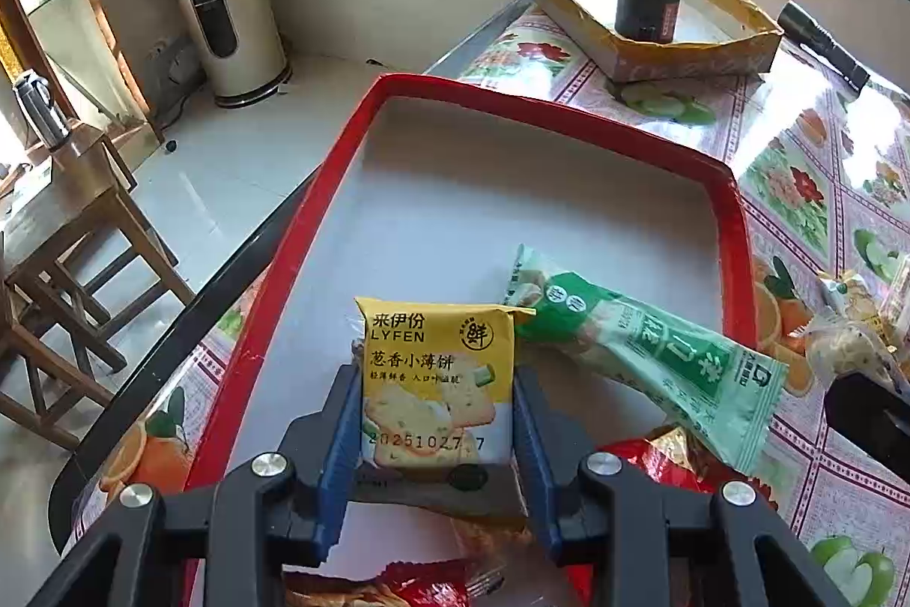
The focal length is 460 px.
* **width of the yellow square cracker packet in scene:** 3.5 centimeters
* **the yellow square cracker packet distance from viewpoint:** 10.9 centimeters
